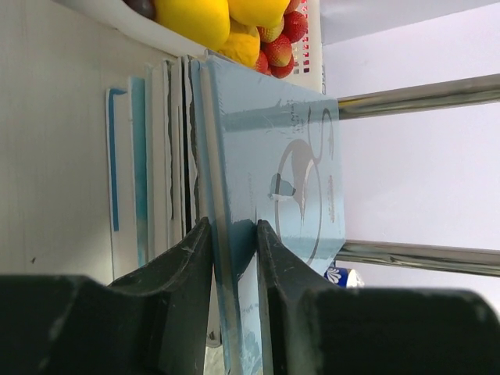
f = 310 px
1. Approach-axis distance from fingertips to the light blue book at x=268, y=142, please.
4.7 centimetres or so.
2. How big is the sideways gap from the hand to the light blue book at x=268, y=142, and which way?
1.6 centimetres to the right.
